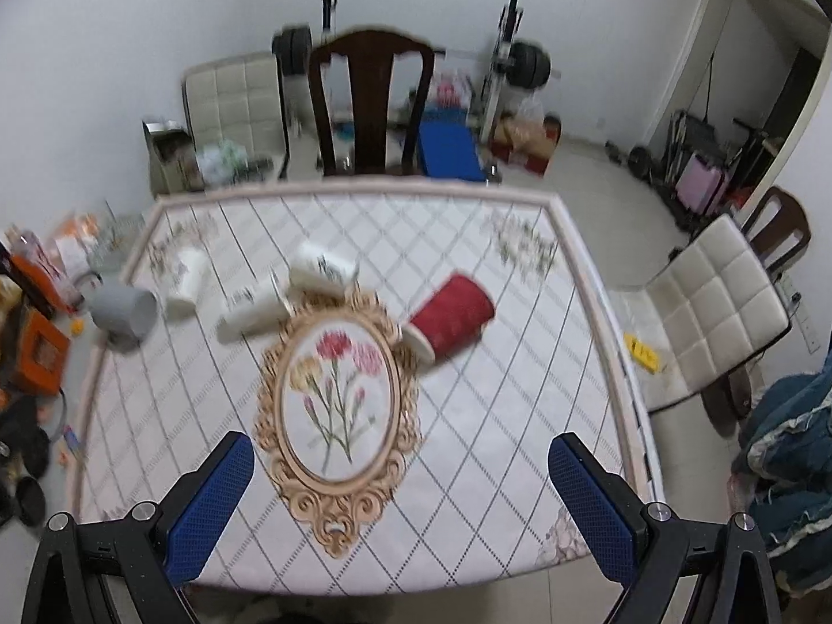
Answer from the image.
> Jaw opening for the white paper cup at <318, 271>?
Something like 6.5 centimetres.
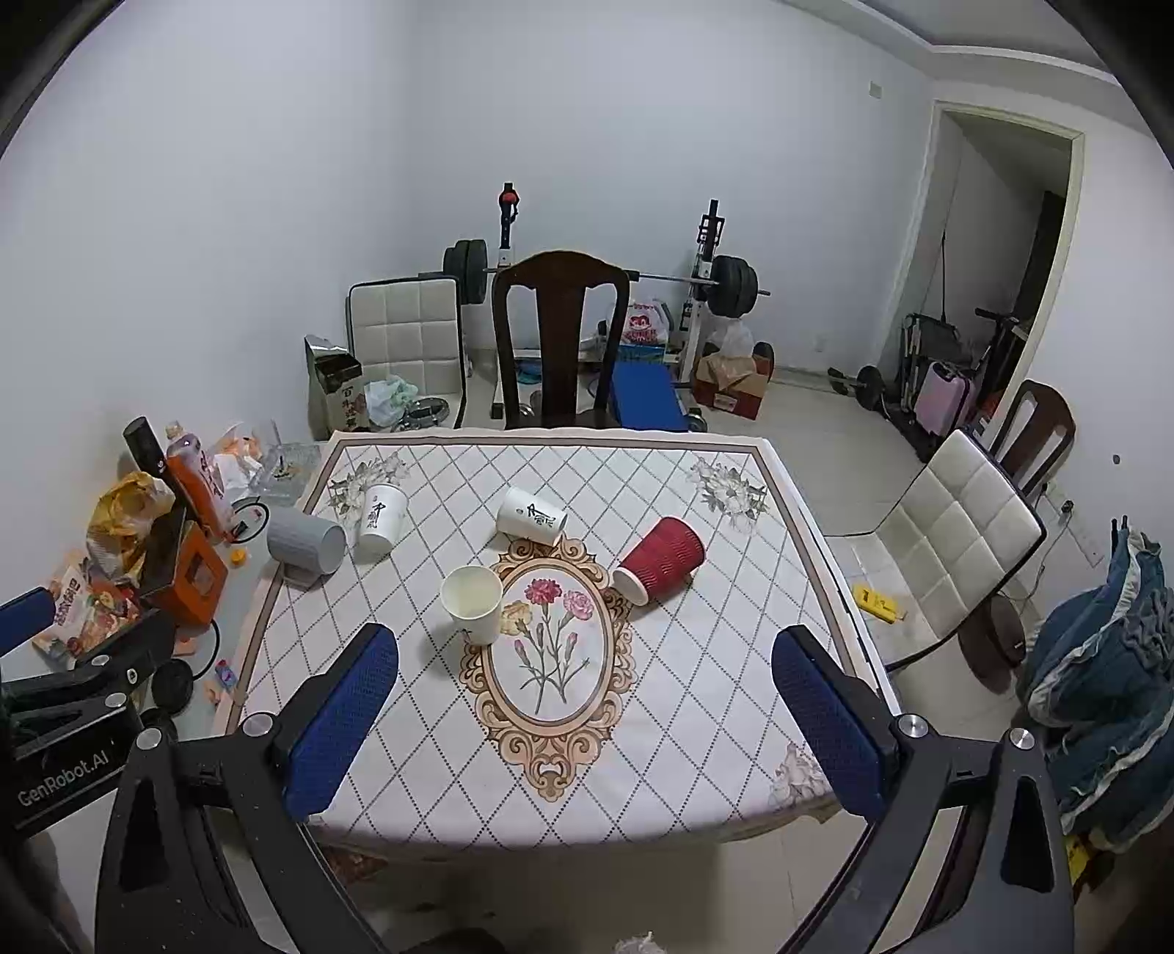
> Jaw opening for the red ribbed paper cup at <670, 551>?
Something like 8.1 centimetres.
